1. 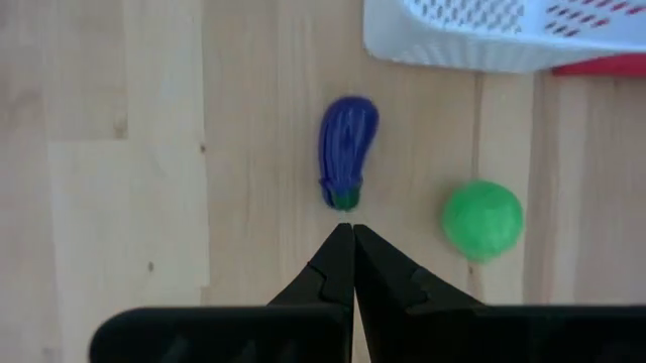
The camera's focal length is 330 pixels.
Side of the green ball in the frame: right.
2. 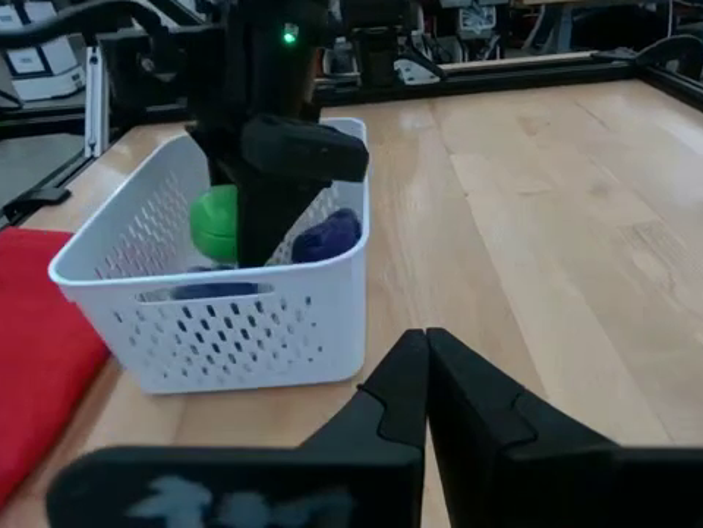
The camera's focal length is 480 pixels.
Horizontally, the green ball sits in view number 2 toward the left.
